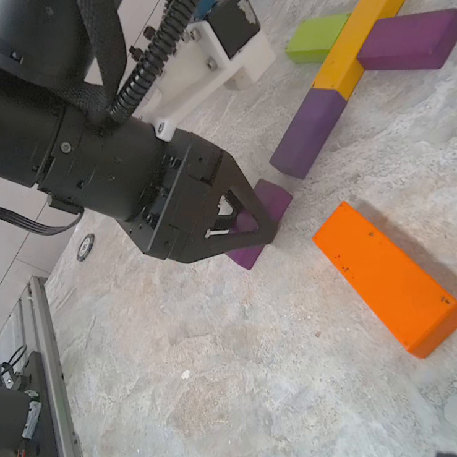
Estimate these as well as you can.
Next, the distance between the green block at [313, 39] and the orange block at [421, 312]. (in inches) 9.5 in.
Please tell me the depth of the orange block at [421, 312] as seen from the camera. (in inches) 7.3 in.
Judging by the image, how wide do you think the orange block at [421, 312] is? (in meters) 0.029 m.
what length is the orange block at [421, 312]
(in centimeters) 8.7 cm.
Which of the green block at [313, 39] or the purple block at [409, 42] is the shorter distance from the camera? The purple block.
